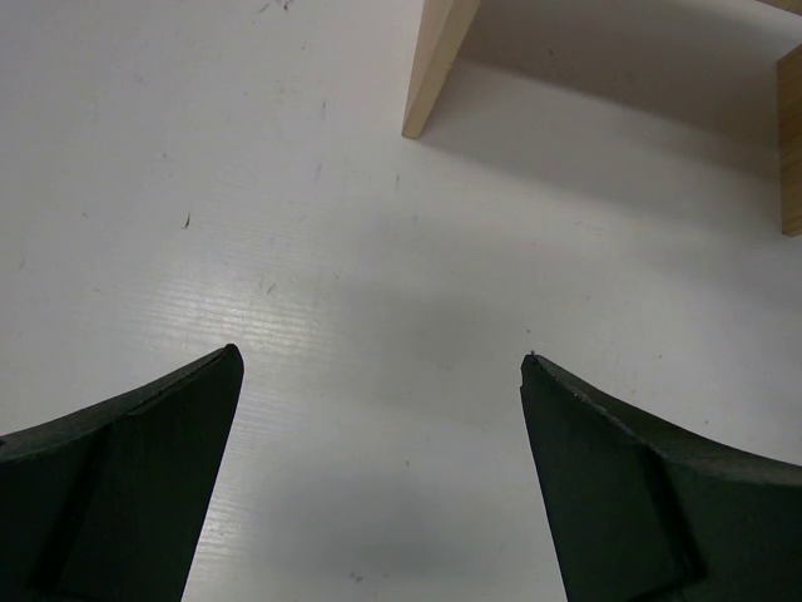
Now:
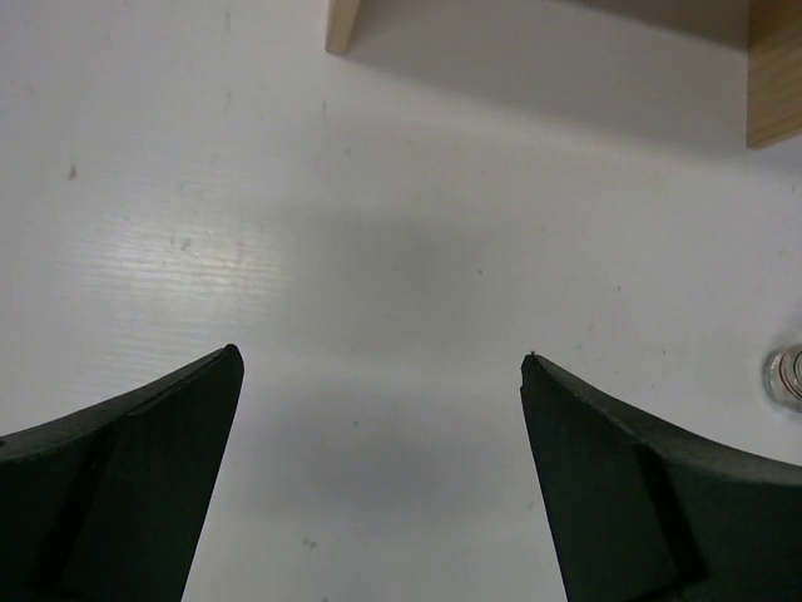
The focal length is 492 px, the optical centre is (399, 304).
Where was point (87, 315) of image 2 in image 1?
[182, 342]
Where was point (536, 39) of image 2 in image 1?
[583, 132]
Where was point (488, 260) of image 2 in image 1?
[536, 321]
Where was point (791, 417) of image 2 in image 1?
out of view
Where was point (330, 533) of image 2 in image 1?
[375, 569]
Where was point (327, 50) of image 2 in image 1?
[403, 134]
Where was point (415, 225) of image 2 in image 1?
[471, 285]
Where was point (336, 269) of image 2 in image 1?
[399, 319]
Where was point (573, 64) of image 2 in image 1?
[616, 154]
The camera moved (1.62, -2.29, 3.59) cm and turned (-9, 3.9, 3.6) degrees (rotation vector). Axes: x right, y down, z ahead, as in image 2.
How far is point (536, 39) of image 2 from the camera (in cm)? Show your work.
Same point in image 1: (583, 132)
Lens distortion: small
With the camera's turn undone = (583, 132) rotated by (9, -3.9, -3.6) degrees = (543, 34)
Parallax in x = 543 - 536 = 7 px, too small to triangulate
Estimated depth ≈ 39.2 cm
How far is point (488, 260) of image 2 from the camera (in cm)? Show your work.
Same point in image 1: (536, 321)
Lens distortion: small
With the camera's turn undone = (536, 321) rotated by (9, -3.9, -3.6) degrees = (500, 236)
Parallax in y = 236 - 260 = -24 px
Pixels from centre = 236 - 304 = -68 px
Depth = (focal length · move down - pixels from centre · move ahead) / parallax = (492 · (-2.29) - (-68) · 3.59) / (-24) = (-1126.68 - (-244.12)) / (-24) = -882.56 / (-24) = 36.8 cm
